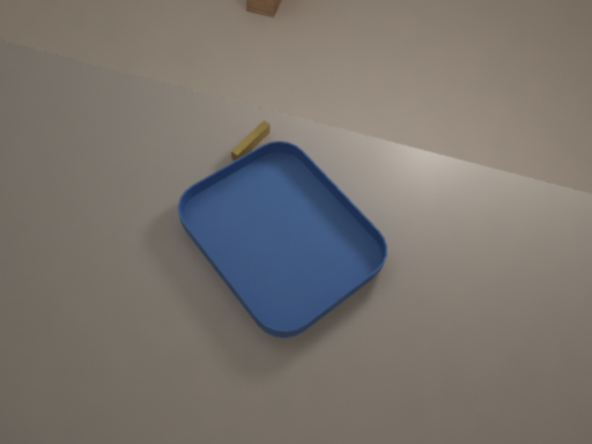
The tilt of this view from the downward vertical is 30°.
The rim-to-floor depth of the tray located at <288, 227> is 2.8 centimeters.
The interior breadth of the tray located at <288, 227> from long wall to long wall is 24.7 centimeters.
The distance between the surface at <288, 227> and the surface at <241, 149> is 17.3 centimeters.
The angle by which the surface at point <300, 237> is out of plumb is 90°.
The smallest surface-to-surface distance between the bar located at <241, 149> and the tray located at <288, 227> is 1.2 centimeters.
